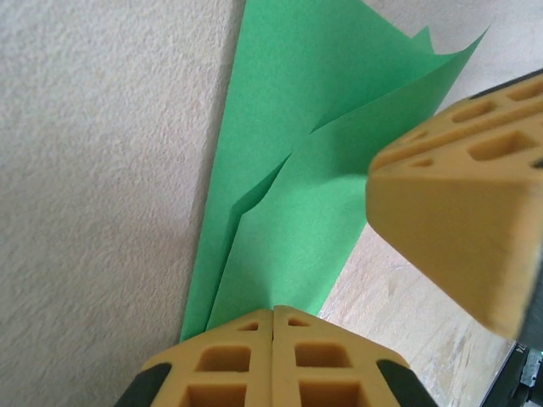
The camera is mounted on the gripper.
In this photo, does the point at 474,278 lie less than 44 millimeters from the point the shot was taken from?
No.
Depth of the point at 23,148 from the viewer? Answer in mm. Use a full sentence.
From the viewpoint of this photo, the point at 23,148 is 52 millimeters away.
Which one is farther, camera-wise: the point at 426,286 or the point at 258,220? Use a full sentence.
Between the point at 426,286 and the point at 258,220, the one lying at greater depth is the point at 426,286.
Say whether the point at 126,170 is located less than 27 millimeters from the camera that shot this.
No.
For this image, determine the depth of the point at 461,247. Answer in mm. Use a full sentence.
The range from the camera to the point at 461,247 is 63 millimeters.
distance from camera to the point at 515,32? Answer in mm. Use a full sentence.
The z-distance from the camera to the point at 515,32 is 166 millimeters.
